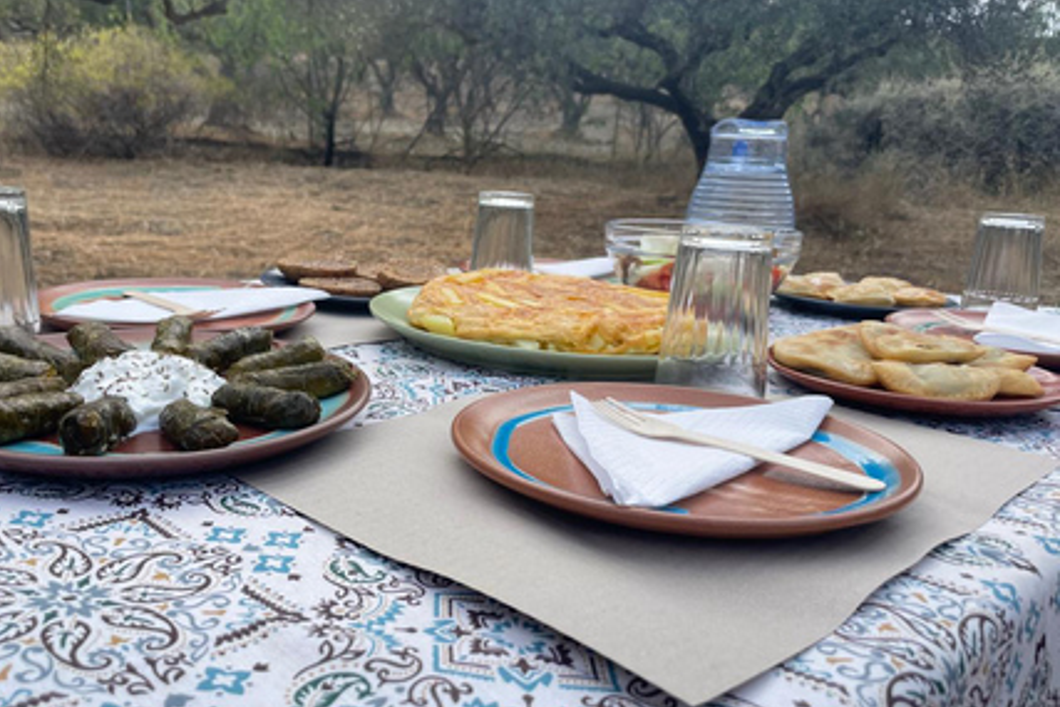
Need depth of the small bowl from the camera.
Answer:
138.9 cm
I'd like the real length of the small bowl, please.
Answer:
20.1 cm
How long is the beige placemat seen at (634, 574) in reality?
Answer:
41.1 cm
